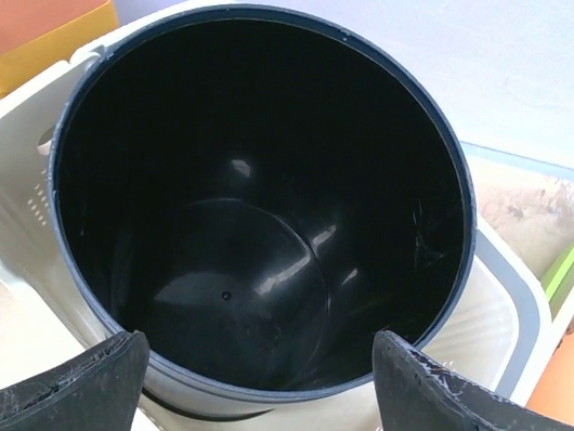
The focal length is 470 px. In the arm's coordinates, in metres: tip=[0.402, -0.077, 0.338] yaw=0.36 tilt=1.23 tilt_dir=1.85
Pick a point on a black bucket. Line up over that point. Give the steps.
Black bucket: pixel (263, 206)
Spot straight below the gripper: (195, 411)
Error right in the image ≈ 0.054 m
Error up in the image ≈ 0.202 m
Image right, in the arm's axes = (cos(yaw), sin(yaw)) = (cos(0.36), sin(0.36)) = (0.936, 0.352)
Image up, in the arm's axes = (-sin(yaw), cos(yaw)) = (-0.352, 0.936)
Move = error right × image right + error up × image up = 0.054 × (0.936, 0.352) + 0.202 × (-0.352, 0.936) = (-0.021, 0.208) m
New position = tip + move = (0.402, -0.077) + (-0.021, 0.208) = (0.381, 0.131) m
Length of the move = √((-0.021)² + 0.208²) = 0.209 m
Lined up before moving (within 0.02 m)? 0.209 ≥ 0.02, so no
